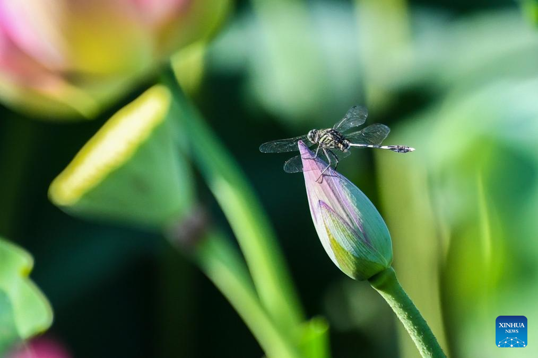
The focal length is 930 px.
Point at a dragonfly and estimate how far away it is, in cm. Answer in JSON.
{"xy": [335, 141], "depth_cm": 44.1}
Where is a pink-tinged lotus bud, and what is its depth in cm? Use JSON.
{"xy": [346, 221], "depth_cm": 37.8}
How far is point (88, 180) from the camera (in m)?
0.453
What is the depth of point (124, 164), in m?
0.463
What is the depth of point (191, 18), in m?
0.507
